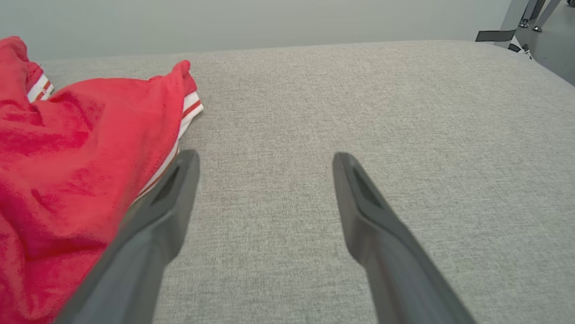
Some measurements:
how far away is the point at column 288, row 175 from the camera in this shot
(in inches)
8.4 inches
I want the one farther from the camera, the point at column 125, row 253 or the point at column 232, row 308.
the point at column 232, row 308
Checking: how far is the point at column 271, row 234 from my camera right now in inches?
7.2 inches
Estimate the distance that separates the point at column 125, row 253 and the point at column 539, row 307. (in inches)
7.4 inches
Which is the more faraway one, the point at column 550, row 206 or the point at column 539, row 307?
the point at column 550, row 206
